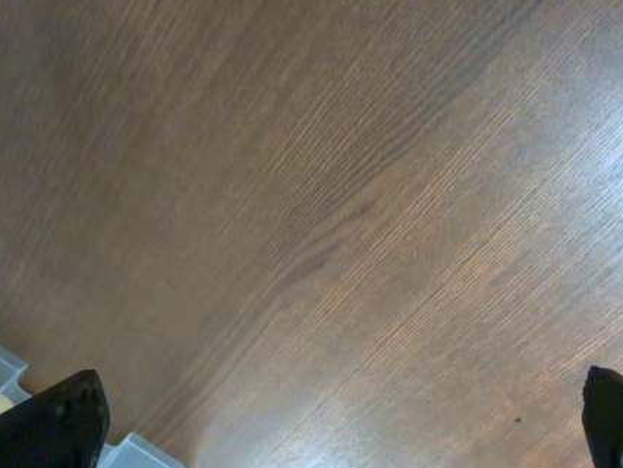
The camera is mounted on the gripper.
Pixel (610, 420) has a depth from the camera of 3 in.
When pixel (538, 231) and pixel (3, 370) are compared by distance to the camera, the closer is pixel (538, 231).
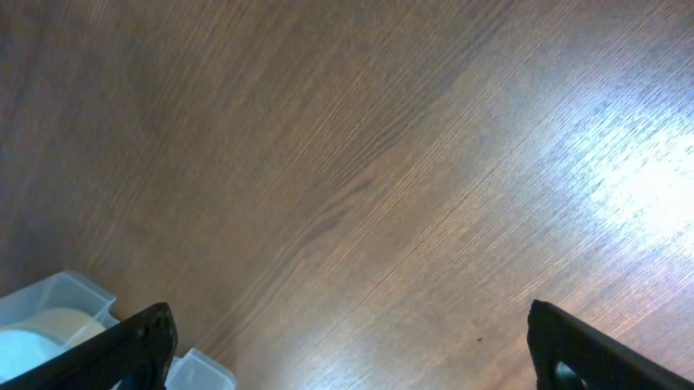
Pixel (108, 104) has a depth from the camera of 13 in.
When pixel (357, 38) and pixel (124, 153) are compared by distance to the camera, the closer is pixel (357, 38).
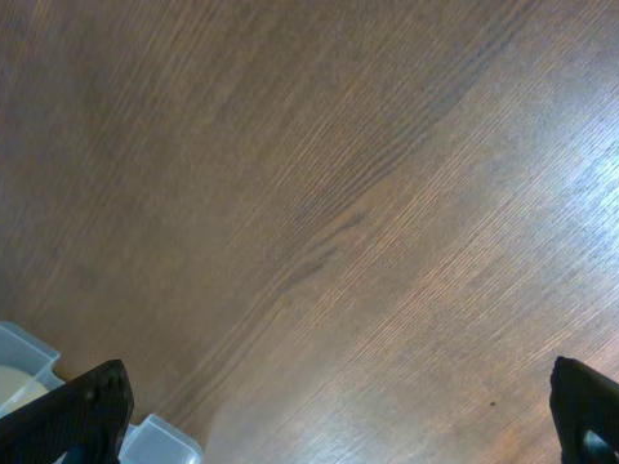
Pixel (485, 154) has a depth from the camera of 11 in.
When pixel (167, 272) and pixel (520, 182) are compared by distance to the camera, the closer is pixel (520, 182).
